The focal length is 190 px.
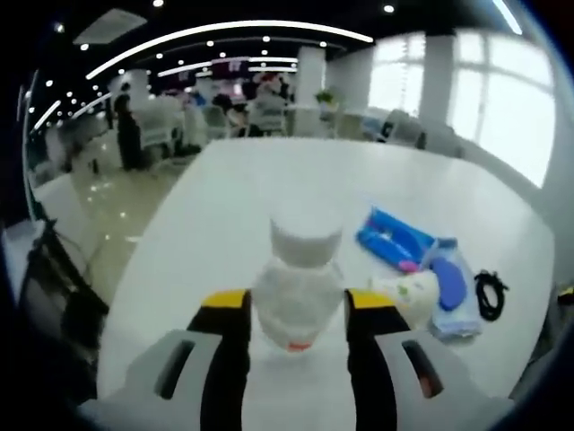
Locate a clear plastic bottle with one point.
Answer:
(299,287)

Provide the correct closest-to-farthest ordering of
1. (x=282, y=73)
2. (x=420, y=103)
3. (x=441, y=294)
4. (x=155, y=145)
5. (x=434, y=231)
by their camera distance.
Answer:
1. (x=441, y=294)
2. (x=434, y=231)
3. (x=155, y=145)
4. (x=420, y=103)
5. (x=282, y=73)

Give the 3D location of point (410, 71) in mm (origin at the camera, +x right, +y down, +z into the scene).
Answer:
(2109, -2542, 2313)

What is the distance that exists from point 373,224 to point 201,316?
307mm

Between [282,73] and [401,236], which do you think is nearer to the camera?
[401,236]

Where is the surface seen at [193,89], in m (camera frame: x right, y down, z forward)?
(-1.675, -1.990, 2.349)

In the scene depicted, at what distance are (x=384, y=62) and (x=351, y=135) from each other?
7.310 feet

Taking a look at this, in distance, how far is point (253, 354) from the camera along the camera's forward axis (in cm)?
16.1

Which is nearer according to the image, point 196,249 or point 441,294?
point 441,294

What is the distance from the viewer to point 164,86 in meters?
2.183

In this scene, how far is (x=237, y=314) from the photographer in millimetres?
78

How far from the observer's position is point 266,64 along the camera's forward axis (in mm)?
4376

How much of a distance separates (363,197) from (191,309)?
1.411 ft

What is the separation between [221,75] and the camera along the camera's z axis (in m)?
2.244

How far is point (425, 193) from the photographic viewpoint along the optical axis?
512mm

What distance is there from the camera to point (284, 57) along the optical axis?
430.9 cm

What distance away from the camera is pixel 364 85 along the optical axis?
12.285 feet

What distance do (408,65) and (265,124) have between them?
293.3 cm
